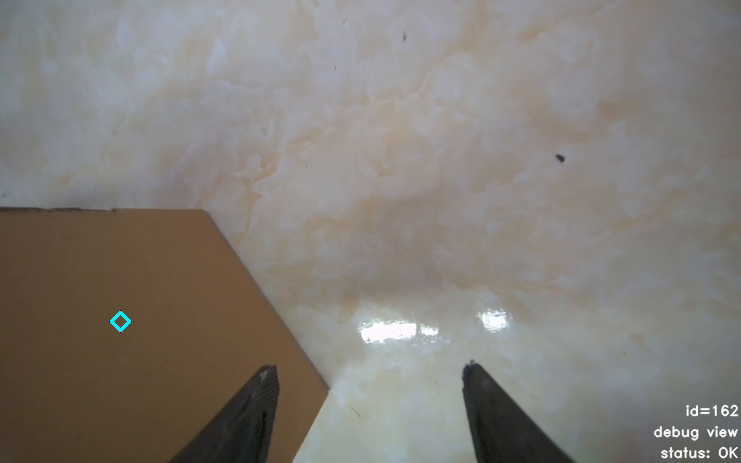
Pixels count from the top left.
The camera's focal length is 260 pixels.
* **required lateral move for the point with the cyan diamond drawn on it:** left
